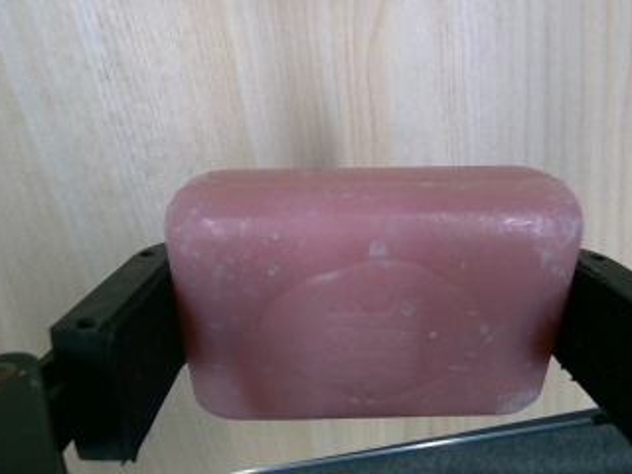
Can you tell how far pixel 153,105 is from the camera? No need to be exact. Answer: In camera coordinates, pixel 153,105 has a depth of 0.16 metres.
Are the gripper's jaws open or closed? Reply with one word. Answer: Open
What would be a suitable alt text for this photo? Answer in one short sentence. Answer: A pink bar with rounded corners sits between two black gripper jaws.
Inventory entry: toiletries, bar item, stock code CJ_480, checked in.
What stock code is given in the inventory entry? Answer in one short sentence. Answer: The stock code is CJ_480.
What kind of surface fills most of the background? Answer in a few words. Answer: Pale wood-grain surface
